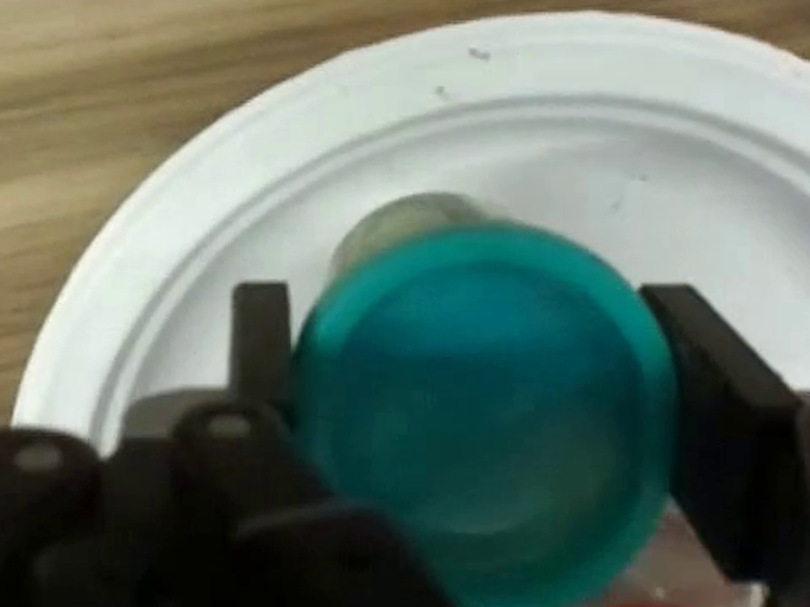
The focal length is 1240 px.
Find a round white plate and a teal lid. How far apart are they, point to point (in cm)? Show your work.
Round white plate: at (638, 132), depth ≈ 24.6 cm
Teal lid: at (481, 389), depth ≈ 16.0 cm
Offset across the image ≈ 6.0 cm
Depth offset = 24.6 - 16.0 = 8.6 cm
Distance = √(offset across the image² + depth offset²) = √(6.0² + 8.6²) = 10.5 cm
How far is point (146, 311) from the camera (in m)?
0.253
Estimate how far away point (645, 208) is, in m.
0.259
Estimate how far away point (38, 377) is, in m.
0.256
